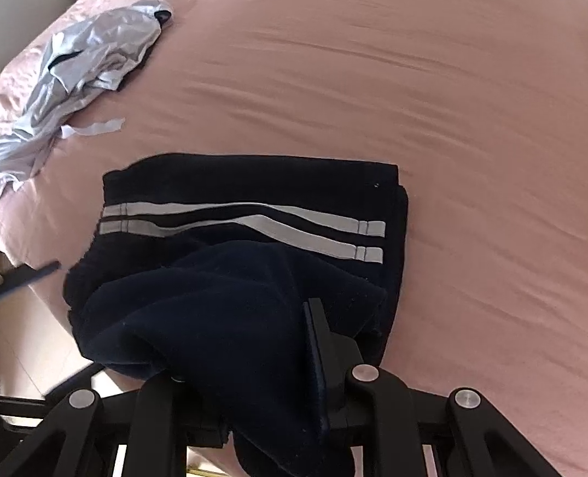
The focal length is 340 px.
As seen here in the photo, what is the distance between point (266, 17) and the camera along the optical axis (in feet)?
1.177

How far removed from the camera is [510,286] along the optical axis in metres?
0.188

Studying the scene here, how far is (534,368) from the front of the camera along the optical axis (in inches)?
6.42

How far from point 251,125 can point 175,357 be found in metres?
0.243

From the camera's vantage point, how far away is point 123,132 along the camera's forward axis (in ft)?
1.076

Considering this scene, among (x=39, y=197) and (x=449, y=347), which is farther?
(x=39, y=197)

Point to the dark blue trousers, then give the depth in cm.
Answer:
(250, 217), 22.5 cm

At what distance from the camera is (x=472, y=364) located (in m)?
0.176

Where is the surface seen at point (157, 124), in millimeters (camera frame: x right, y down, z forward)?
(-142, -118, 317)

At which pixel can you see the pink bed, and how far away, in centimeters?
[386, 48], 29.2 centimeters

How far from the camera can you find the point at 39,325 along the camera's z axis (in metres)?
0.875

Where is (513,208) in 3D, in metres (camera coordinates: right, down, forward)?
(0.160, -0.019, 0.206)

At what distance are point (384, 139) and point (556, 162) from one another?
0.498 ft

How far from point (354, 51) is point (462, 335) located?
27.8cm

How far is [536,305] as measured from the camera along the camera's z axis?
0.584 feet

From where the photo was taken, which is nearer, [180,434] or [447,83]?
[180,434]

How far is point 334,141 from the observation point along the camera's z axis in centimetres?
26.0

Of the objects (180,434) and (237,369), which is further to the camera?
(237,369)

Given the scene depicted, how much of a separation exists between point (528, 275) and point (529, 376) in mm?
67

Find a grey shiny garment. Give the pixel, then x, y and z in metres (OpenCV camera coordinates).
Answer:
[86,59], at (-0.263, -0.226, 0.323)
